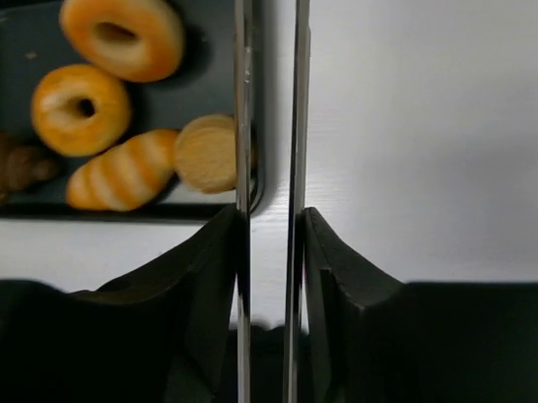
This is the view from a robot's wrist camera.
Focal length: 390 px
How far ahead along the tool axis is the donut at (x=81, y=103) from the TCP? 198 mm
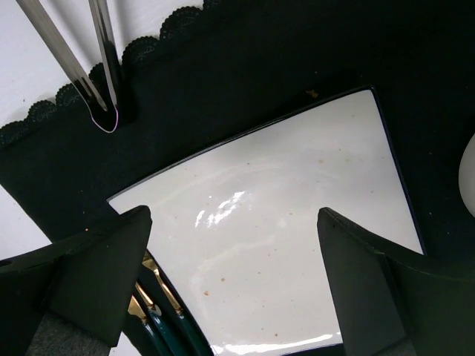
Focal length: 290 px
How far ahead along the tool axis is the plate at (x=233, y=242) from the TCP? 33 mm
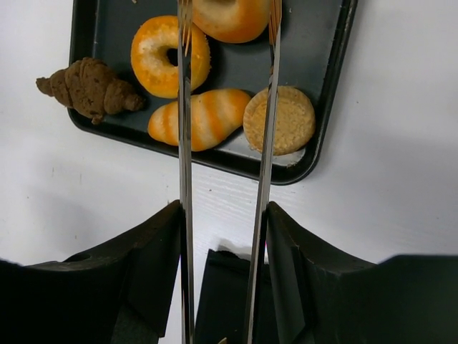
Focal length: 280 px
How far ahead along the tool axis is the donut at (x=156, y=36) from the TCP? 216 mm
